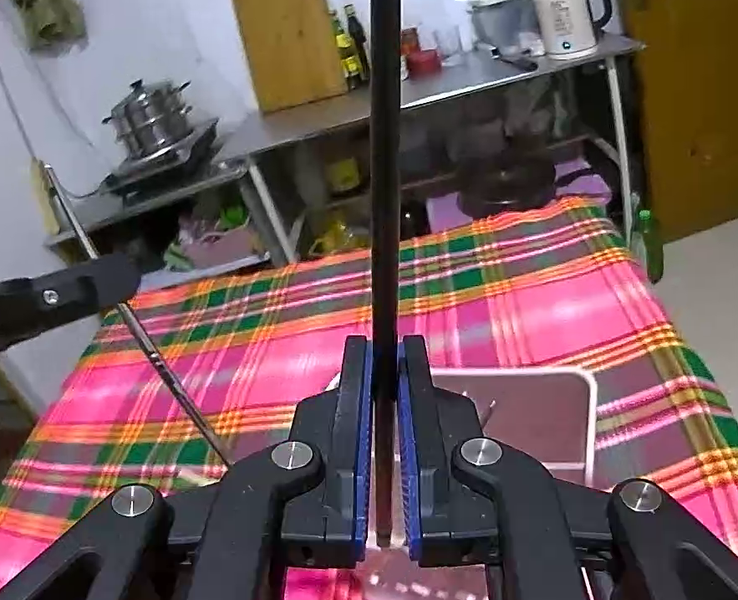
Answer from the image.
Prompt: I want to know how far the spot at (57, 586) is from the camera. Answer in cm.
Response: roughly 5.3 centimeters

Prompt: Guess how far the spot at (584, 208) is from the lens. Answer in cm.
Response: roughly 60.8 centimeters

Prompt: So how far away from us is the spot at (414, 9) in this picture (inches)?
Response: roughly 56.8 inches

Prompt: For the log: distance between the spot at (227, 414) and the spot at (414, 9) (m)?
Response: roughly 1.423 meters

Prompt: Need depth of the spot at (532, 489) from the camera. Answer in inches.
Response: roughly 2.9 inches

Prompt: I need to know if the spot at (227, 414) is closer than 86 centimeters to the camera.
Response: yes

